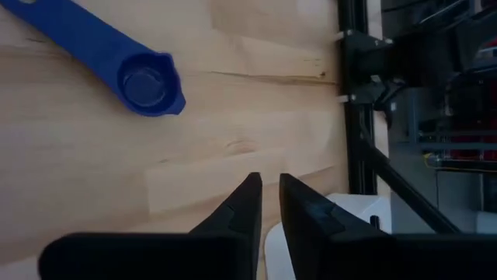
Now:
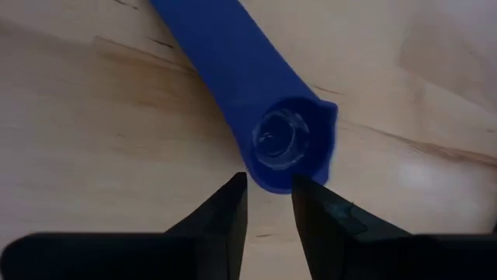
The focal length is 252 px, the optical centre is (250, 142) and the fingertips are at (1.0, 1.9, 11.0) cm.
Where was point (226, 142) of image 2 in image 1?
[109, 97]
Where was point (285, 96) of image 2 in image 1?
[130, 54]
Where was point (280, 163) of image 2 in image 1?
[152, 102]
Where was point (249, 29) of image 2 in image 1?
[84, 16]
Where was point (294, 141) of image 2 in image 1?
[154, 84]
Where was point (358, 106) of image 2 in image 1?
[196, 59]
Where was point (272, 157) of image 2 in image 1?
[145, 99]
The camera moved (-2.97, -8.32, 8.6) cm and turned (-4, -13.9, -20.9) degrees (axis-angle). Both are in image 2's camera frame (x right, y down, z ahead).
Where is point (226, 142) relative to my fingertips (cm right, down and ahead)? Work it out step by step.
In image 1: (109, 97)
Lens distortion: small
Without the rotation = (109, 97) rotated by (4, 13.9, 20.9) degrees = (204, 50)
Parallax in y = 50 − 142 = -92 px
Pixels from centre = 50 − 142 = -92 px
Depth = (focal length × move down − pixels from centre × move ahead) / parallax = (252 × (-8.32) − (-92) × 8.6) / (-92) = (-2096.64 − (-791.2)) / (-92) = -1305.44 / (-92) = 14.2 cm
Right of the camera = (x − centre x) × depth / focal length = (226 − 250) × 14.2 / 252 = -1.4 cm
Down from the camera = (y − centre y) × depth / focal length = (142 − 142) × 14.2 / 252 = 0.0 cm
From the fingertips = (right, down, depth) − fingertips = (-1.4, 0.0, 14.2) − (1.0, 1.9, 11.0) = (-2.4, -1.9, 3.2) cm
Between the fingers? no
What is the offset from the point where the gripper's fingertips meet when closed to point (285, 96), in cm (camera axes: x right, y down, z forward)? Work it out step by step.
In image 1: (130, 54)
Lens distortion: small
Without the rotation = (130, 54) rotated by (4, 13.9, 20.9) degrees = (235, 15)
Parallax in y = 15 − 96 = -81 px
Pixels from centre = 15 − 142 = -127 px
Depth = (focal length × move down − pixels from centre × move ahead) / parallax = (252 × (-8.32) − (-127) × 8.6) / (-81) = (-2096.64 − (-1092.2)) / (-81) = -1004.44 / (-81) = 12.4 cm
Right of the camera = (x − centre x) × depth / focal length = (285 − 250) × 12.4 / 252 = 1.7 cm
Down from the camera = (y − centre y) × depth / focal length = (96 − 142) × 12.4 / 252 = -2.3 cm
From the fingertips = (right, down, depth) − fingertips = (1.7, -2.3, 12.4) − (1.0, 1.9, 11.0) = (0.7, -4.2, 1.4) cm
Between the fingers? no
